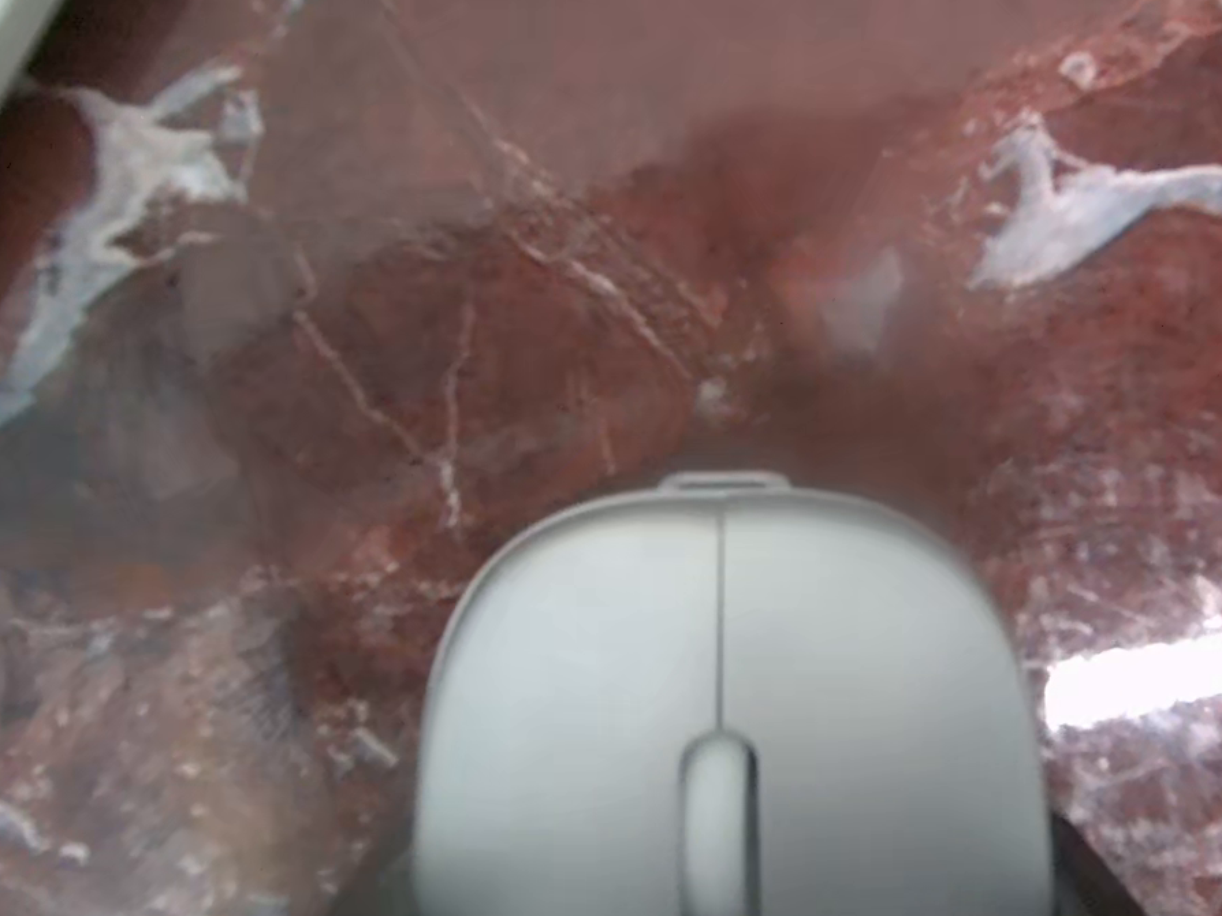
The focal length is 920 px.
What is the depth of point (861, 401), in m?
0.092
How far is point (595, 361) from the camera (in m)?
0.093
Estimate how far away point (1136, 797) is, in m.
0.096
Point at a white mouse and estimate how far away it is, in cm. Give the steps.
Position in the image: (733, 827)
Opposite edges: (416, 815), (1046, 815)
Span in pixels = 1046 - 416 = 630 px
Real span ≈ 5.2 cm
Depth = focal length · real span / span in pixels = 920 · 5.2 / 630 = 7.6 cm
